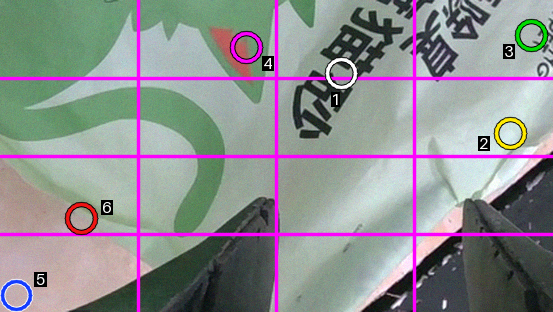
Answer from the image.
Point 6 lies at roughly 0.252 m from the camera.
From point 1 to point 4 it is 0.038 m.
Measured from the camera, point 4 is 0.220 m away.
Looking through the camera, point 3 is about 0.225 m away.
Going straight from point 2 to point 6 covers 0.180 m.
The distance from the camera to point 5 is 0.247 m.
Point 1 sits 0.219 m from the camera.
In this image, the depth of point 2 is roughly 0.215 m.
